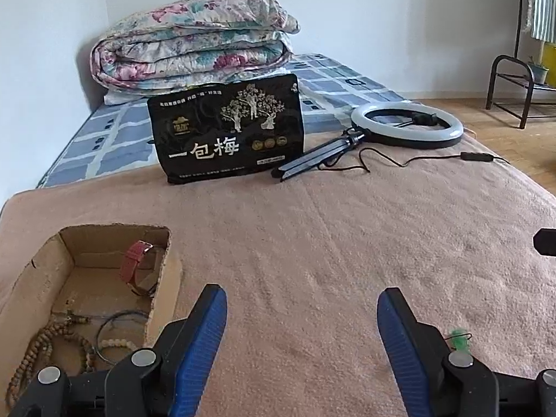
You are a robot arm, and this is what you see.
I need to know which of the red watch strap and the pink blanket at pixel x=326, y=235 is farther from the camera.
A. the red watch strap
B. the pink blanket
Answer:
B
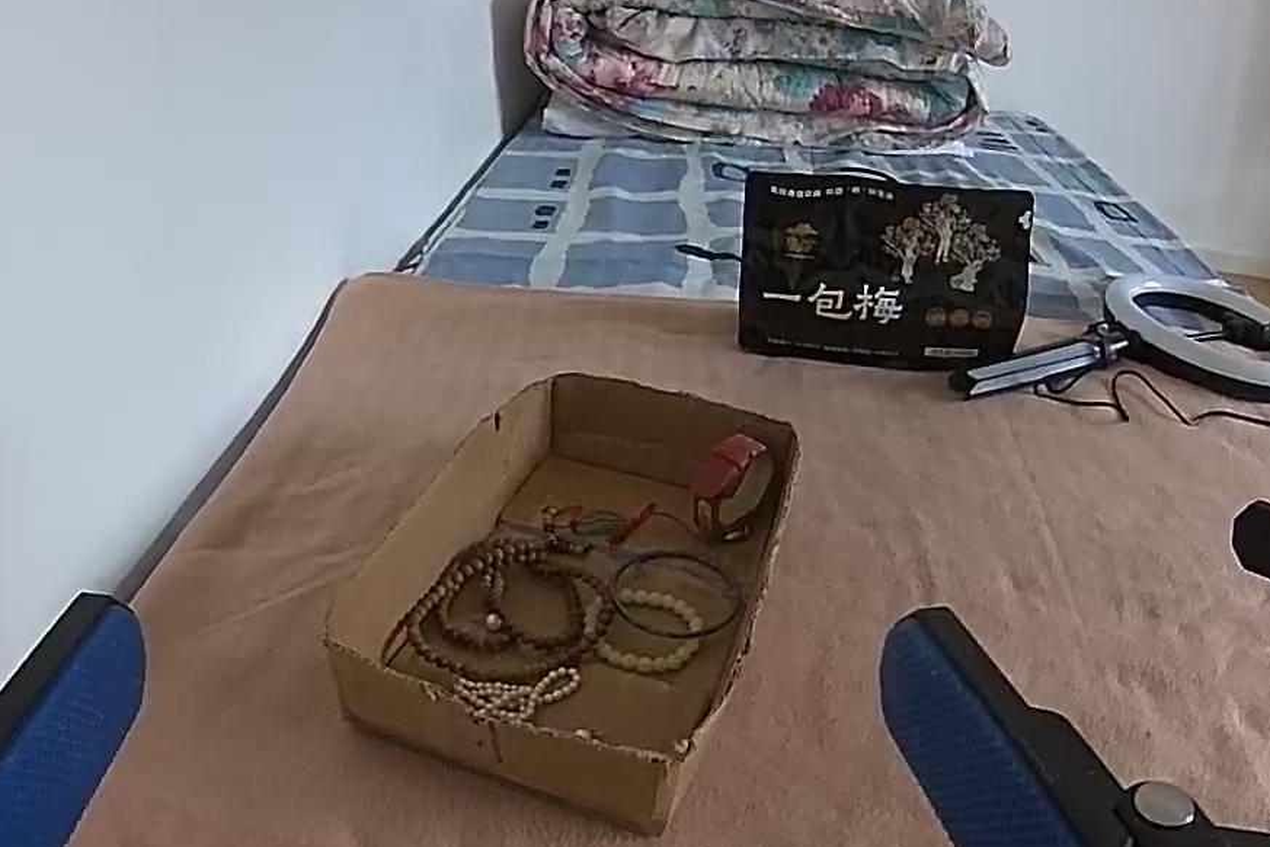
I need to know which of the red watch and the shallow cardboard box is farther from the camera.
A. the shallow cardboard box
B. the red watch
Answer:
B
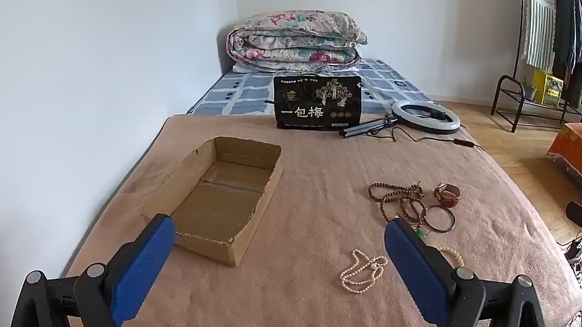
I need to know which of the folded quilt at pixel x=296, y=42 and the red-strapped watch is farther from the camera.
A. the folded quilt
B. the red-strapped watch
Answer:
A
